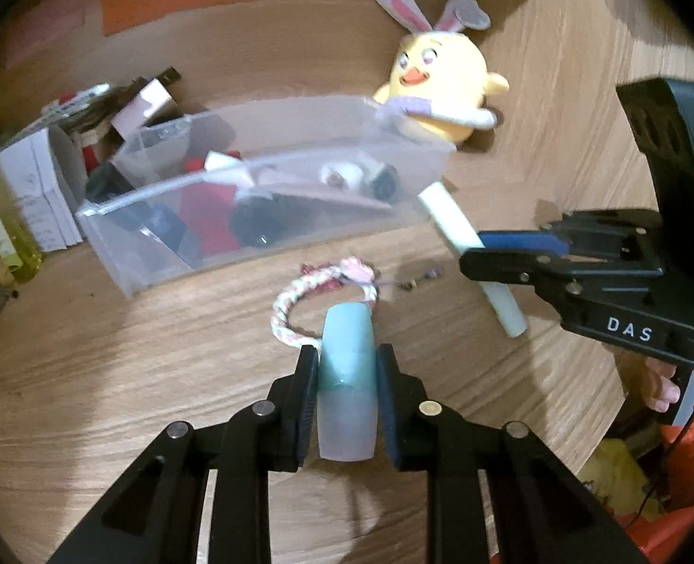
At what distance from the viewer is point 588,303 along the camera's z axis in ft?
0.263

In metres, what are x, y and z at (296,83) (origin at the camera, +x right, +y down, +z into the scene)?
(-0.074, -0.286, 0.340)

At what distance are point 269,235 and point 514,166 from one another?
14.39 inches

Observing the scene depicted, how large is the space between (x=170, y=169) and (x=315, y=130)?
0.167 metres

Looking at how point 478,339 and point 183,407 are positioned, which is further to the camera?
point 478,339

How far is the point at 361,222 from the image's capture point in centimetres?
21.3

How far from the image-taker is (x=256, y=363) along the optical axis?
0.482ft

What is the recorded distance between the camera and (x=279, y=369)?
14.6 centimetres

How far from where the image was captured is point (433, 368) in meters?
0.151

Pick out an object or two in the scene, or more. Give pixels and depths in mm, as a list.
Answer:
- desk [114, 377]: 127 mm

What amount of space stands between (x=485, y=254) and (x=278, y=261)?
135mm

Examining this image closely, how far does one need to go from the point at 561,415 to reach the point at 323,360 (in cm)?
15.0

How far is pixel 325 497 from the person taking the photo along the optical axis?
10.2cm

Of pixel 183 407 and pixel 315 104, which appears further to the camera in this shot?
pixel 315 104

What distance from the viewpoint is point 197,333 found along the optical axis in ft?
0.511

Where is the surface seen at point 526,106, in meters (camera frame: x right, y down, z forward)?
(0.248, -0.242, 0.286)

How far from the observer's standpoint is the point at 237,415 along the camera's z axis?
7.3 centimetres

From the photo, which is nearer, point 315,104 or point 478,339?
point 478,339
